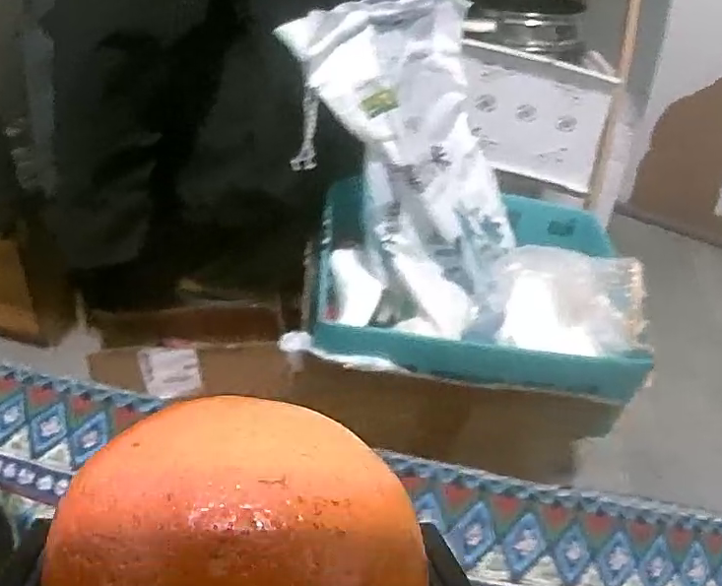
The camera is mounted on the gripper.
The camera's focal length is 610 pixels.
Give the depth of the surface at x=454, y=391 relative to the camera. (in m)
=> approx. 0.59 metres
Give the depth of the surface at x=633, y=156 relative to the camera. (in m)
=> approx. 1.58 metres
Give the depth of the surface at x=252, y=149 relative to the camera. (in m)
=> approx. 0.65 metres
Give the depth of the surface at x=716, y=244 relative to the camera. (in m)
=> approx. 1.65 metres
